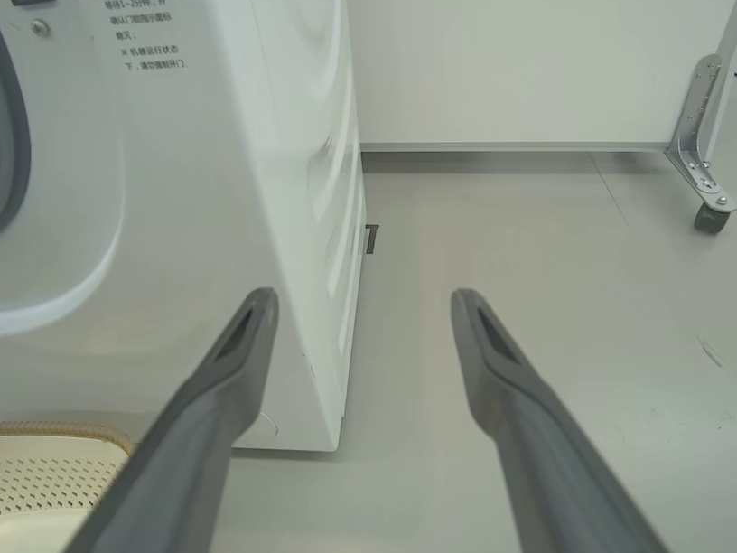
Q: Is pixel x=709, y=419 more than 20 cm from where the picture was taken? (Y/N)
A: Y
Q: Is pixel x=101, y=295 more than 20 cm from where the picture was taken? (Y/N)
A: Y
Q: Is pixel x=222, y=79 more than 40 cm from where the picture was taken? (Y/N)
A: N
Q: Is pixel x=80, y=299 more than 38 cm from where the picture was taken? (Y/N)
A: N
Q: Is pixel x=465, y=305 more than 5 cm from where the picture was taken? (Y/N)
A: Y
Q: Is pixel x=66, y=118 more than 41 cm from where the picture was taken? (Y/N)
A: N
